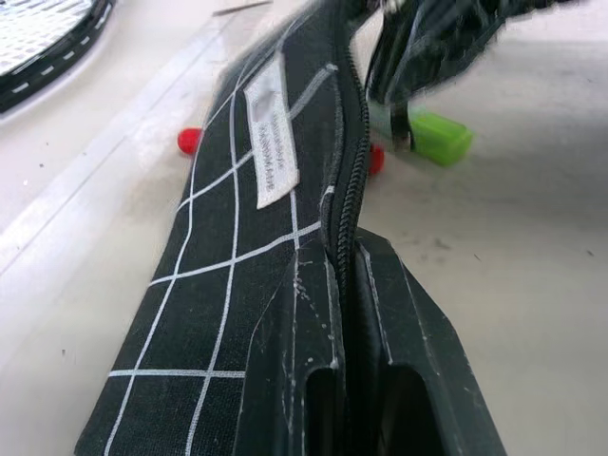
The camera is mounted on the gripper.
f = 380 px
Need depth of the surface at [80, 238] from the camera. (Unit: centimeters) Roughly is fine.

Approximately 19 cm

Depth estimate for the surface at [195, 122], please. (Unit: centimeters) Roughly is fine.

Approximately 25 cm

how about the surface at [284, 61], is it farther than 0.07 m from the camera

Yes

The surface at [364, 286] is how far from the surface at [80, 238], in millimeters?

Approximately 180 mm

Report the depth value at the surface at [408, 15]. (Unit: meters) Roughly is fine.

Approximately 0.11 m

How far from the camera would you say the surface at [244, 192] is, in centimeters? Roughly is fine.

Approximately 15 cm

